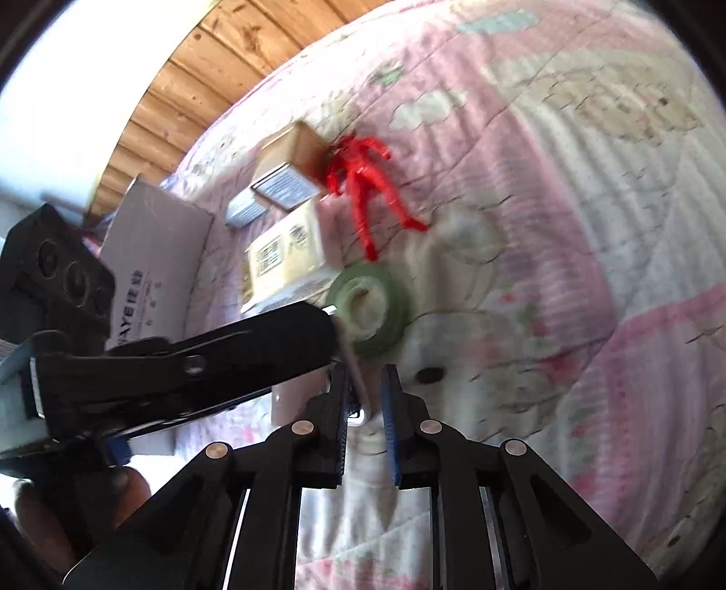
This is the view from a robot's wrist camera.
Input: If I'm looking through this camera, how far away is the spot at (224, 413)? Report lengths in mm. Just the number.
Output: 190
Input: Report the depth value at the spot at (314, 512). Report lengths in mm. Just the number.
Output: 125
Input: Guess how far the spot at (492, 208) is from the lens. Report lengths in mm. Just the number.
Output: 123
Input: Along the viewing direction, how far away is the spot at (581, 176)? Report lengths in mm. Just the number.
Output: 99
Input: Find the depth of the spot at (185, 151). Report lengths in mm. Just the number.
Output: 492
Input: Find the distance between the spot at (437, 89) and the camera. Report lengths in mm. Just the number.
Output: 168
